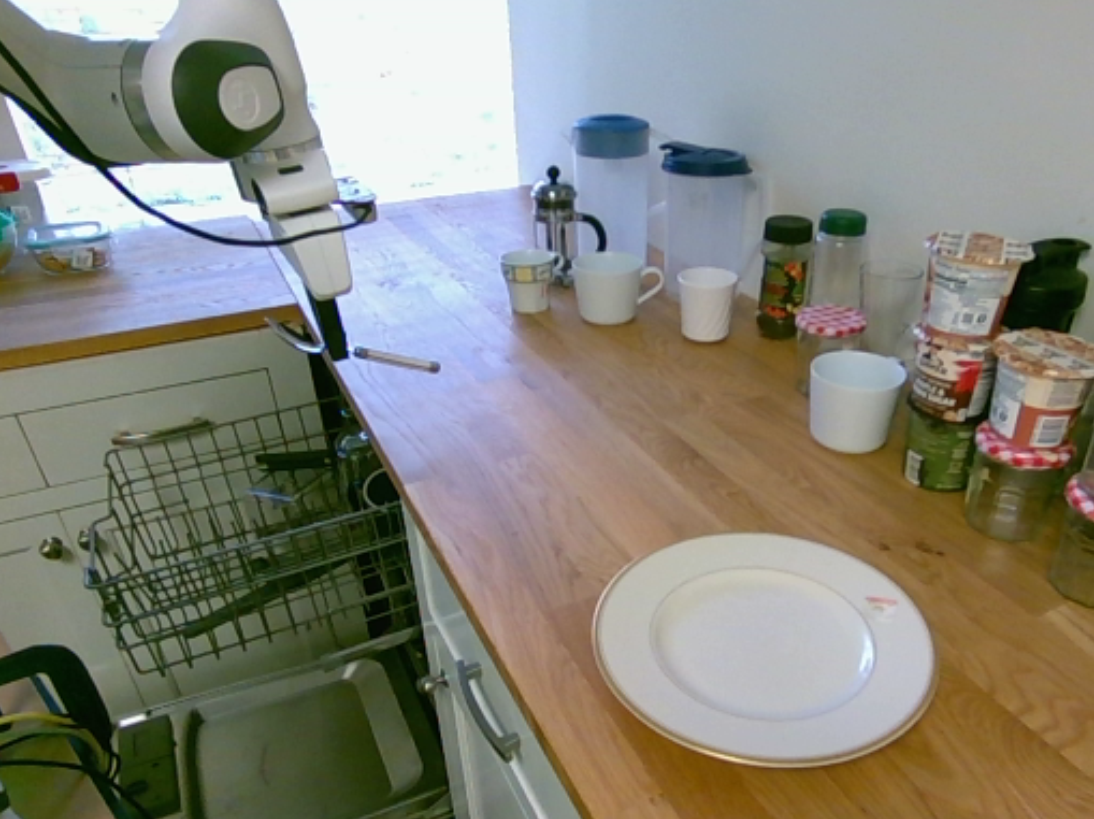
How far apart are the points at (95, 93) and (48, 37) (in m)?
0.05
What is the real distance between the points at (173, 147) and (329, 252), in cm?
14.1
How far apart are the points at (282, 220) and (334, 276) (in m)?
0.06
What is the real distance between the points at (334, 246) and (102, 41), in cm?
22.0
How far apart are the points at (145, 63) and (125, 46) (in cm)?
3.4
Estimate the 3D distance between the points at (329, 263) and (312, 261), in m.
0.01
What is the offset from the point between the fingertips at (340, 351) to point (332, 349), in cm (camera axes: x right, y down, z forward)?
-0.4, 0.0, -1.5
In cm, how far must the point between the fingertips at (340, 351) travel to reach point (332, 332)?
3.2
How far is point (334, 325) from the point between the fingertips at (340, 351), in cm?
3.8
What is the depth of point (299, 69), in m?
0.73
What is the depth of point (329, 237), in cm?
74.2
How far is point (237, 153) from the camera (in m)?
0.67
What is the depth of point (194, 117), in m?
0.63
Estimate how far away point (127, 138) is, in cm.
65.5
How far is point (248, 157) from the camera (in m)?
0.74
